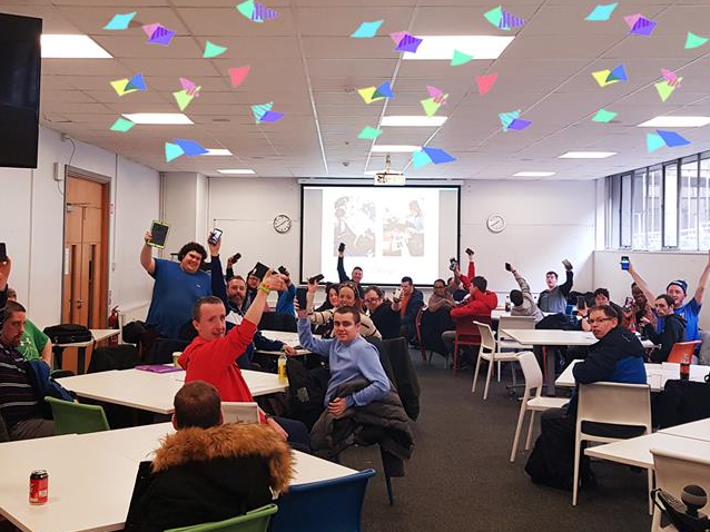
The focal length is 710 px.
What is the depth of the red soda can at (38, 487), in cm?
249.0
